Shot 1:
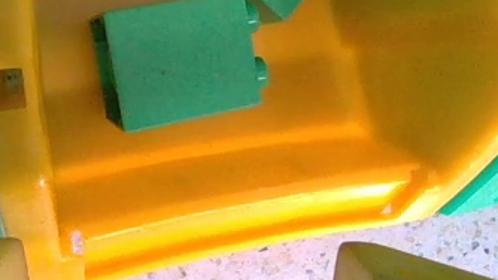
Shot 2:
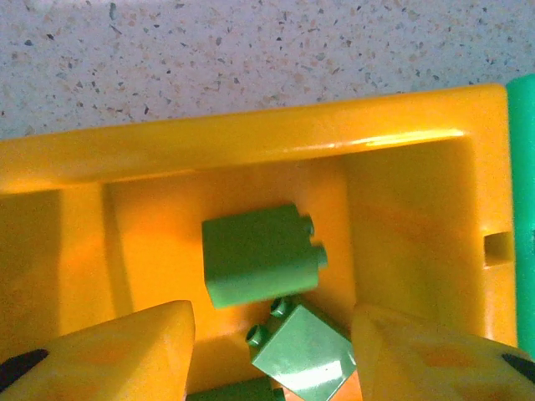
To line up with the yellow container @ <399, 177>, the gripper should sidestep right.
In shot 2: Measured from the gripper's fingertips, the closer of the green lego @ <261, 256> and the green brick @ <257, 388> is the green lego.
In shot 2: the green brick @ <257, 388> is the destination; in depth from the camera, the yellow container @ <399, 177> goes farther
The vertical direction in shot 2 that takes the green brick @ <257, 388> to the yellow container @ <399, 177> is up.
